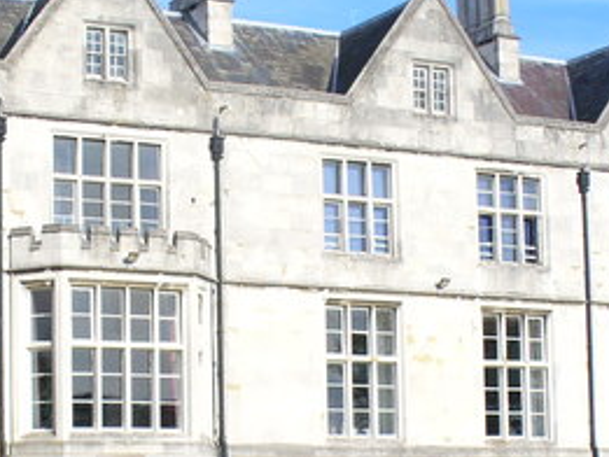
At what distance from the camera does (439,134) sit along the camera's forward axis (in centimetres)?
4148

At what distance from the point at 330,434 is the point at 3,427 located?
7.66 m

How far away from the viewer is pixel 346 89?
41618 millimetres

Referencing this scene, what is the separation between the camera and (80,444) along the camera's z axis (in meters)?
34.9

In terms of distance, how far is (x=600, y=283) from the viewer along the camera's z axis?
141ft

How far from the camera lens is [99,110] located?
37.7 m

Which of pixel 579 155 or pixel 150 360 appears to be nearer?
pixel 150 360

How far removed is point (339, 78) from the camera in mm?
42484

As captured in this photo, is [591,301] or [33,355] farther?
[591,301]

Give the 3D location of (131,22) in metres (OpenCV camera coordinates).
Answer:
(-3.70, -4.42, 38.39)

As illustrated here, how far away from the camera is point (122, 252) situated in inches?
1411

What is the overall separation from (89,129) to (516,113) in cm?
1138

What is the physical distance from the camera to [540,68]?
4721cm

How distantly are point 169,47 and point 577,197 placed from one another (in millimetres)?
10945

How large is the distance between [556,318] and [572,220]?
2.44 m

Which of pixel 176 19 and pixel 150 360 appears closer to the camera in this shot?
pixel 150 360

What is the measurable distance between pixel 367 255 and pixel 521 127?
538cm

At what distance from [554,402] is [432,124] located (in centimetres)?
719

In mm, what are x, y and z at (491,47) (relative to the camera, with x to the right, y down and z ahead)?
(4788, -4627, 46005)

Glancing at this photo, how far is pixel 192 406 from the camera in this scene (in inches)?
1432

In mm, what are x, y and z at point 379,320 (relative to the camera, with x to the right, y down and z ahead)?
(1710, 2110, 40624)
